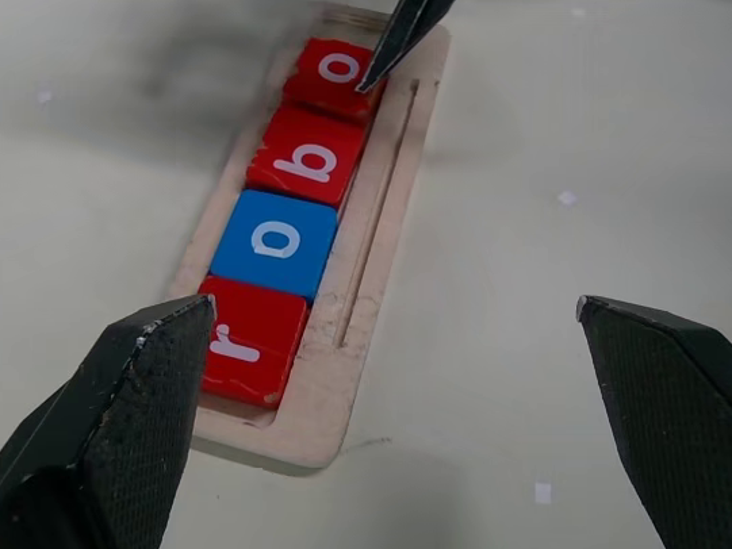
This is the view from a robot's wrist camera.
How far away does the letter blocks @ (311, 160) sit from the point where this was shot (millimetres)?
Around 169 mm.

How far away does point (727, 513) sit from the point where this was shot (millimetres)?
Around 64 mm.

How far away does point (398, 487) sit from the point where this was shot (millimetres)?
Around 135 mm.

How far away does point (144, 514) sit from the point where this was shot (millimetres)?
Around 70 mm.

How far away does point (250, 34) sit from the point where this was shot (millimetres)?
Around 202 mm.

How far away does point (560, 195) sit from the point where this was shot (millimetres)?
Around 179 mm.

